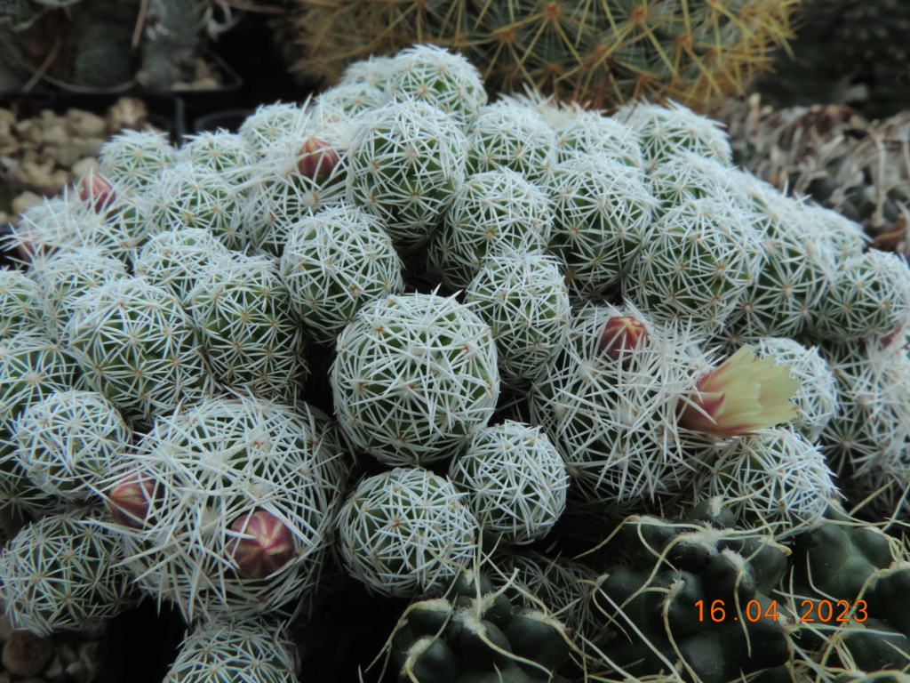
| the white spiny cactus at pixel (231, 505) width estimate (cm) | 3.5 |
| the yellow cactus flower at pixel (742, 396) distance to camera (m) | 0.163 |
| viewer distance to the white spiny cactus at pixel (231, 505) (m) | 0.152 |
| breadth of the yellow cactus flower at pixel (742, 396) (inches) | 0.5 |
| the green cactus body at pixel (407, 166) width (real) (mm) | 26 |
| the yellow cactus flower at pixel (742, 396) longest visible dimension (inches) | 0.8 |
